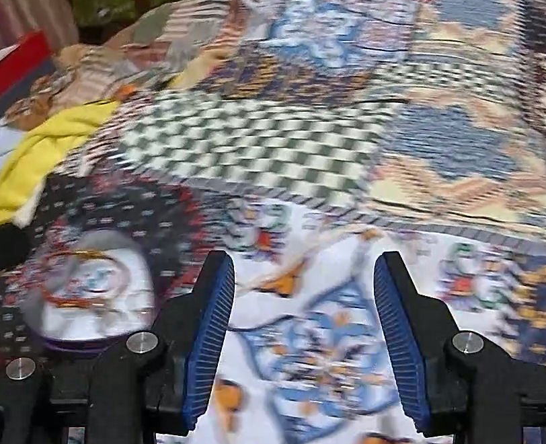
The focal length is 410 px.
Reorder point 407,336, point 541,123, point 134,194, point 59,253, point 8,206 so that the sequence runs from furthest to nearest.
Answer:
1. point 8,206
2. point 541,123
3. point 134,194
4. point 59,253
5. point 407,336

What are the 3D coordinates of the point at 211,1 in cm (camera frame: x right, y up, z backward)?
(-17.6, 59.3, -101.4)

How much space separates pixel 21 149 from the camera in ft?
1.678

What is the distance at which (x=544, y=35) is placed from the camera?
49.4 centimetres

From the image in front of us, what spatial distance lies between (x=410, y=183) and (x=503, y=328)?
129 mm

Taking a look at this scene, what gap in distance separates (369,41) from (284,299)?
457 millimetres

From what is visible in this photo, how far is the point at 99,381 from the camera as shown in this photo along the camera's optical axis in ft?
0.230

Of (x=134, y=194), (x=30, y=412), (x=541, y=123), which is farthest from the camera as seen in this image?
(x=541, y=123)

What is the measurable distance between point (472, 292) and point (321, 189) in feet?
0.426

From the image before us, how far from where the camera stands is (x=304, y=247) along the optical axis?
0.910ft

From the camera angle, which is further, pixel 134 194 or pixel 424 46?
pixel 424 46

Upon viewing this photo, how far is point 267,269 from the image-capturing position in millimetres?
286

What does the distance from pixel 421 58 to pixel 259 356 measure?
46.5cm

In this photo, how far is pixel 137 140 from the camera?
38.5 cm

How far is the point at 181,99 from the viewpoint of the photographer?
424mm

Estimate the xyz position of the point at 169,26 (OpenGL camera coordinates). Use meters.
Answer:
(-0.295, 0.531, -1.038)

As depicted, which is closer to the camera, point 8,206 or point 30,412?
point 30,412

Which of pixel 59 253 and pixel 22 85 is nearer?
pixel 59 253

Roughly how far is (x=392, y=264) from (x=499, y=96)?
41.6 centimetres

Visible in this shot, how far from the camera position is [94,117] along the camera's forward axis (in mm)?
527

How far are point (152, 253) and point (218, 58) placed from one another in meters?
0.468

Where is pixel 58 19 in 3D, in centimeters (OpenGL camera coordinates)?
(-96.4, 84.6, -149.7)

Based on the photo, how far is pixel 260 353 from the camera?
0.252 metres
